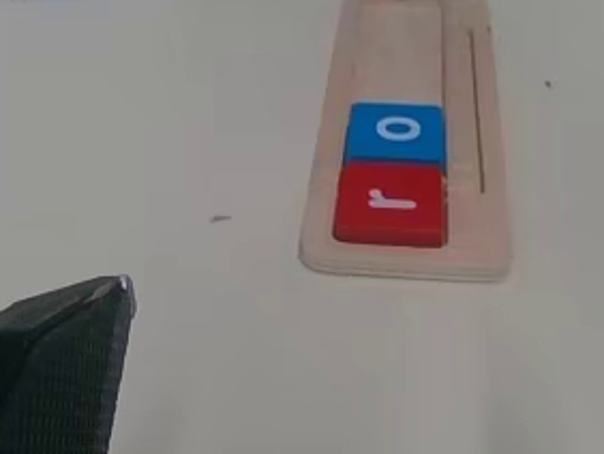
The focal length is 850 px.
Judging by depth only, is the spot at pixel (x=416, y=195) nearer to the viewer than the spot at pixel (x=369, y=20)? Return a boolean.
true

Find the real distance, not the image one, between the spot at pixel (x=369, y=20) and the spot at pixel (x=350, y=88). (in metres) Roughly is fine. Use a full sentence.
Taking depth into account, the spot at pixel (x=369, y=20) and the spot at pixel (x=350, y=88) are 0.06m apart.

Roughly how far is the spot at pixel (x=549, y=217) from the spot at pixel (x=249, y=448) in the actual scene? (in metres) Roughly is fine. Use a full sentence.
Going straight from the spot at pixel (x=549, y=217) to the spot at pixel (x=249, y=448) covers 0.13m.

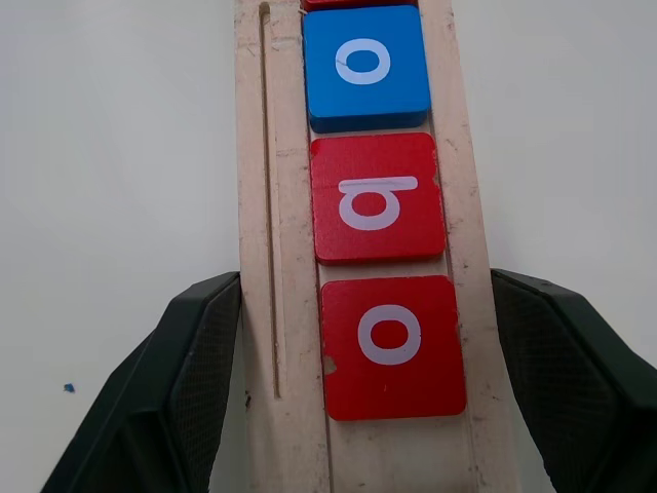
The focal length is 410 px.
Judging by depth only, is the spot at pixel (x=158, y=447) nearer to the viewer than the spot at pixel (x=420, y=23)? Return a boolean.
true

Find the real distance, not the image one, between the spot at pixel (x=420, y=23) and the spot at pixel (x=158, y=447). (in metres) Roughly is fine. Use a full sentence.
Taking depth into account, the spot at pixel (x=420, y=23) and the spot at pixel (x=158, y=447) are 0.11m apart.

Roughly how far is the spot at pixel (x=355, y=380) from the spot at pixel (x=337, y=20) in the actual scene? (in metres) Roughly is fine. Use a full sentence.
Going straight from the spot at pixel (x=355, y=380) to the spot at pixel (x=337, y=20) covers 0.09m.

